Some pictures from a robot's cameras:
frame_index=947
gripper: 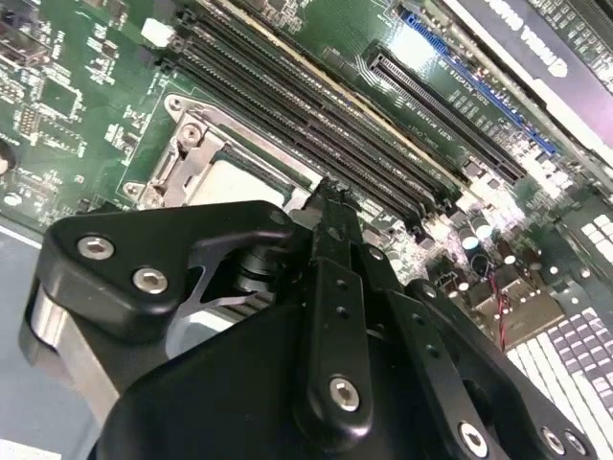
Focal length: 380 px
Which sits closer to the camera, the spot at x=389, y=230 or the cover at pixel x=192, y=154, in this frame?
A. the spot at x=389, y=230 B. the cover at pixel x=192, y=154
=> B
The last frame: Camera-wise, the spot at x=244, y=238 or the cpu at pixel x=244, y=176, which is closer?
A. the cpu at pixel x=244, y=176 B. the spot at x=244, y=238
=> B
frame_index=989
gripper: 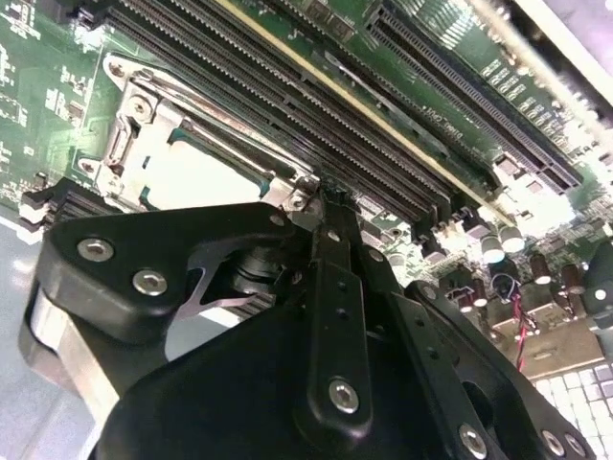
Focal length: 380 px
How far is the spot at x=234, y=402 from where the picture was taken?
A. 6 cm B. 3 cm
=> A
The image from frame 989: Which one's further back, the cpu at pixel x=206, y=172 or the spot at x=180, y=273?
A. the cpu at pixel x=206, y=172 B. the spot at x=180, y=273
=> A
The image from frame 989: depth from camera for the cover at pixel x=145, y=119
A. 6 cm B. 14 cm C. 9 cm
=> B
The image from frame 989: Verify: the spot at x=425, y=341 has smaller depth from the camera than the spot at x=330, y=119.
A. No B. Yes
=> B
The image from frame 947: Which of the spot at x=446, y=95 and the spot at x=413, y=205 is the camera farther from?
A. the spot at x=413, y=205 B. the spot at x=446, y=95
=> A
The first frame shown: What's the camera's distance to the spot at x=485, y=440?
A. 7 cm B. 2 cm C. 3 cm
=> A
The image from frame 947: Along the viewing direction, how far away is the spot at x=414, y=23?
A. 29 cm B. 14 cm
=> B
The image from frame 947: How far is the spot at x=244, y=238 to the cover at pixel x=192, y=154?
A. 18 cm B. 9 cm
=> B
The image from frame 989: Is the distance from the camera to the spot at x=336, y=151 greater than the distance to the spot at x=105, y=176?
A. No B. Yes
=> A
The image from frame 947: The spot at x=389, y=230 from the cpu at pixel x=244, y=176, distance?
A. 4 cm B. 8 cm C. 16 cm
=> B
